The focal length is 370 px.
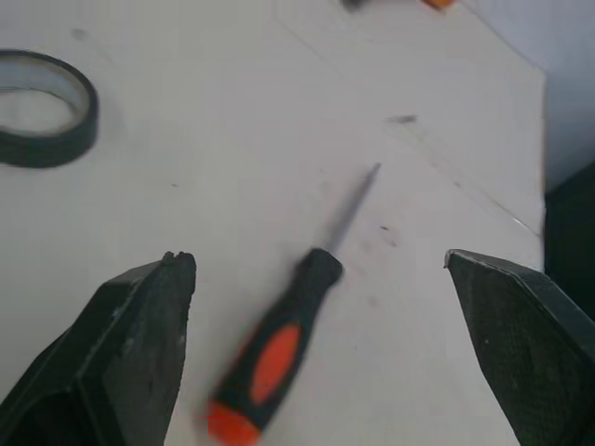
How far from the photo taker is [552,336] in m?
0.059

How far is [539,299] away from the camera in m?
0.064

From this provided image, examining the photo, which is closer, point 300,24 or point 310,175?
point 310,175

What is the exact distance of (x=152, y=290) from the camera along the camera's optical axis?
2.81 inches

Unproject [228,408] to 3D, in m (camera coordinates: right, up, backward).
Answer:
(-0.024, -0.065, -0.128)

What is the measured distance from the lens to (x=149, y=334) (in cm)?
6.8

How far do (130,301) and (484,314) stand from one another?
0.075 meters

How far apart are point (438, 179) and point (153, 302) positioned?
25.4cm

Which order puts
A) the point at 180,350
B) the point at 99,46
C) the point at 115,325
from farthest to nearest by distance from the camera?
the point at 99,46
the point at 180,350
the point at 115,325

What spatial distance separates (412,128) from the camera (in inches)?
11.76

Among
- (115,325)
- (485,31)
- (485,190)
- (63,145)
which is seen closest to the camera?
(115,325)

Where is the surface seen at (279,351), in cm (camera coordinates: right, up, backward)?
(-0.7, -5.0, -14.2)

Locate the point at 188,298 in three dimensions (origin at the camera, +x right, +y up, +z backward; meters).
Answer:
(-0.029, -0.020, -0.096)

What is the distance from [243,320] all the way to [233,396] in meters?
0.033

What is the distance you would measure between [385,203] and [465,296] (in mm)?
148

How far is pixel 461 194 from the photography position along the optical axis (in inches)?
11.13

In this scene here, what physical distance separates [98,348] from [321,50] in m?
0.296

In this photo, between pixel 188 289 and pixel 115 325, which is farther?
pixel 188 289

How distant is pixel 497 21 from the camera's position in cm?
54.0

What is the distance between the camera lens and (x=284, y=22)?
293 mm

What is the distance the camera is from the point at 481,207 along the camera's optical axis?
0.287 m

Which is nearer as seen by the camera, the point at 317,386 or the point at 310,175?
the point at 317,386

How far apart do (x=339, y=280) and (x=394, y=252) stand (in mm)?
50
